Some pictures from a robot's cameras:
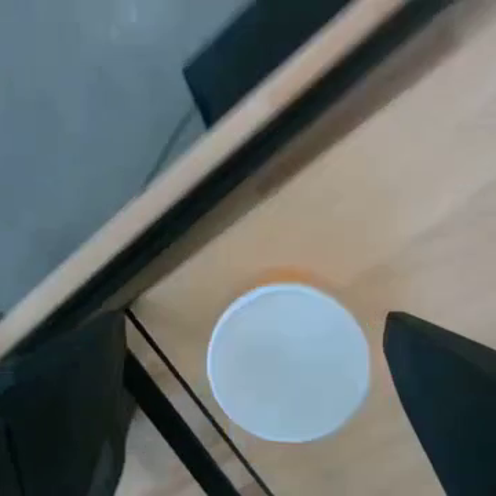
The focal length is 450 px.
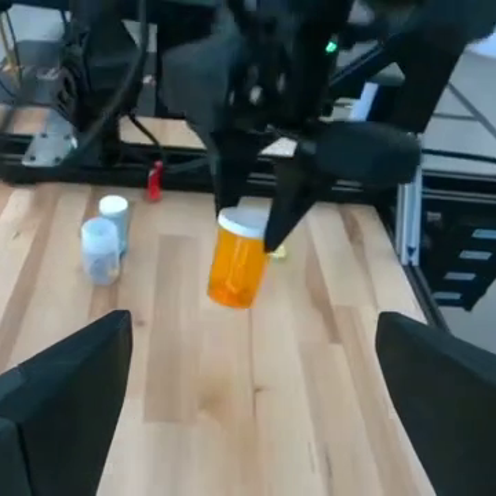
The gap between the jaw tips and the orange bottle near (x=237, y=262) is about 8 inches.
